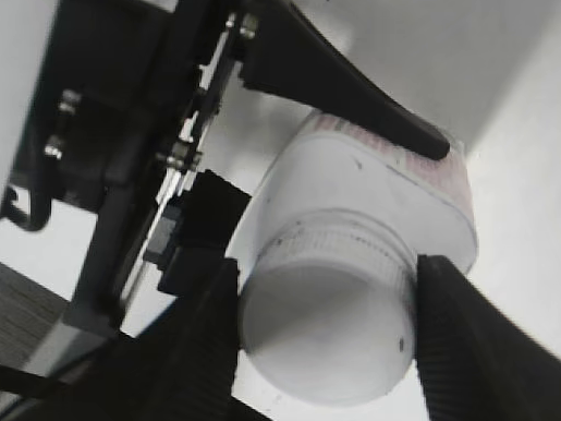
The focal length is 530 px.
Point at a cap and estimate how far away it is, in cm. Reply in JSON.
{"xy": [326, 325], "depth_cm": 10.7}
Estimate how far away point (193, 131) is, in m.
0.139
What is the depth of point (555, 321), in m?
0.238
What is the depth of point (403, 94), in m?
0.216
